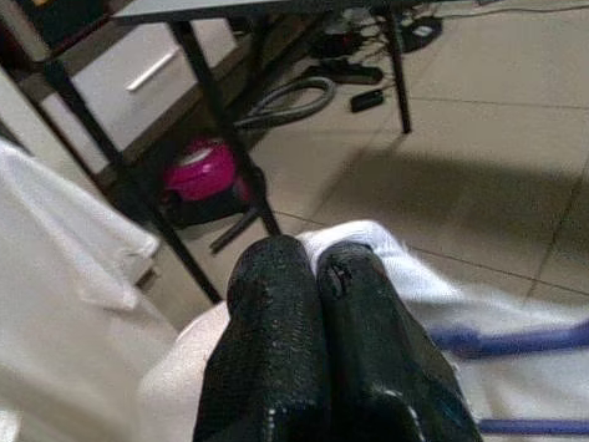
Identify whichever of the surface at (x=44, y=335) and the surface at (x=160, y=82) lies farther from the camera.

surface at (x=160, y=82)

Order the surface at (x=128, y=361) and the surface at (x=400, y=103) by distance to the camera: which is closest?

surface at (x=128, y=361)

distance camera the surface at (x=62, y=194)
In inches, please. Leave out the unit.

20.1

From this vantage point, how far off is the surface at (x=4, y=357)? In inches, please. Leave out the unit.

24.6

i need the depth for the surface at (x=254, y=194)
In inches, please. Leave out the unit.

38.0

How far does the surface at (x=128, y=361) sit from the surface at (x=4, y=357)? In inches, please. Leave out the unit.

6.1

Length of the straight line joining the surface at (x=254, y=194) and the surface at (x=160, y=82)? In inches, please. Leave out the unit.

16.2

